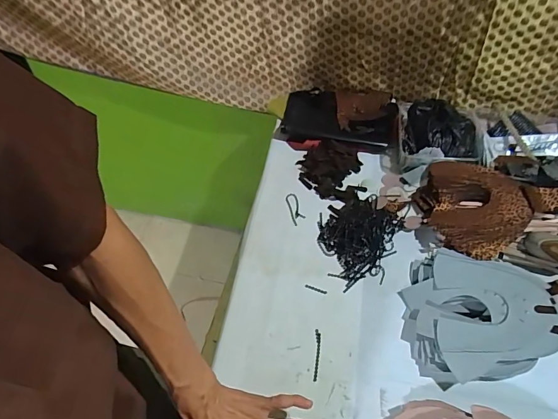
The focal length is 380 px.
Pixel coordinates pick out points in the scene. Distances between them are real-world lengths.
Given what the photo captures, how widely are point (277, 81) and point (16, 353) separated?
89.7 cm

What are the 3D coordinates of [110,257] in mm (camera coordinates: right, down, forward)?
(-156, 44, 359)

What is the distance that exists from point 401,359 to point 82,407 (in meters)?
0.452

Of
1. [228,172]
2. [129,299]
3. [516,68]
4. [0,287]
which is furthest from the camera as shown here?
[228,172]

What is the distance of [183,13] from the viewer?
3.030ft

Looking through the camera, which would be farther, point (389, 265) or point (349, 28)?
point (349, 28)

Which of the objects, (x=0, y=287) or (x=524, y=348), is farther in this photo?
(x=524, y=348)

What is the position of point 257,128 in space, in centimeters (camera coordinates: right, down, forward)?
(-6.8, -25.9, 122.3)

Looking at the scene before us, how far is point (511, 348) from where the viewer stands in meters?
0.533

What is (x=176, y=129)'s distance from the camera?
1.284 metres

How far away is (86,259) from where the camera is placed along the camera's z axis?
1.162 ft

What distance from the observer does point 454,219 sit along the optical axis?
667 millimetres

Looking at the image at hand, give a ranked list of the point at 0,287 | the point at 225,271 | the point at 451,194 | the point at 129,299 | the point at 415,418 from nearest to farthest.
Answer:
the point at 0,287 → the point at 129,299 → the point at 415,418 → the point at 451,194 → the point at 225,271

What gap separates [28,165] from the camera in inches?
10.57

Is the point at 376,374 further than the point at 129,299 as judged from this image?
Yes

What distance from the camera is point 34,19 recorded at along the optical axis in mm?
985

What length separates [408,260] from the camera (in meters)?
0.691

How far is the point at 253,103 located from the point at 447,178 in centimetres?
56.3

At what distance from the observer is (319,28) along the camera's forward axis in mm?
872

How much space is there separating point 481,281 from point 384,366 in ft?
0.680

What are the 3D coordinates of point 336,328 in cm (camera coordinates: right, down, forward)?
(9.4, 19.3, 61.6)

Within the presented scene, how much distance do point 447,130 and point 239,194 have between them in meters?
0.861

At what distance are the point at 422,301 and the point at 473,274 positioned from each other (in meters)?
0.094
